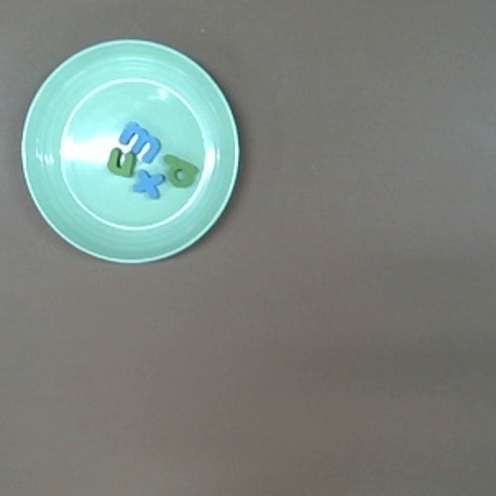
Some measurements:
the green plate at (132, 142) breadth ... 8 inches
the green plate at (132, 142) depth ... 24 inches
